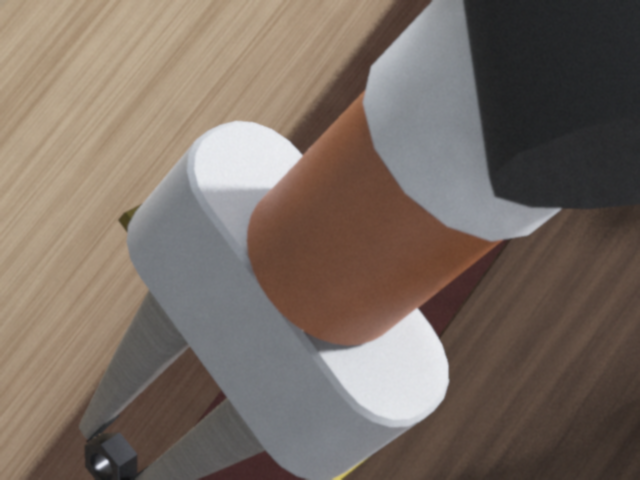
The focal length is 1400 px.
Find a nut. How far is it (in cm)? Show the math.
Position in the image: (110, 458)
Opposite edges: (85, 456), (137, 456)
Apparent size = 137 − 85 = 52 px
True size ≈ 2.1 cm
Depth = focal length × true size ÷ apparent size = 1400 × 2.1 ÷ 52 = 56.5 cm
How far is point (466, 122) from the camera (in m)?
0.336
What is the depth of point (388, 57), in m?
0.364
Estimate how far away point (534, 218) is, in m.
0.362
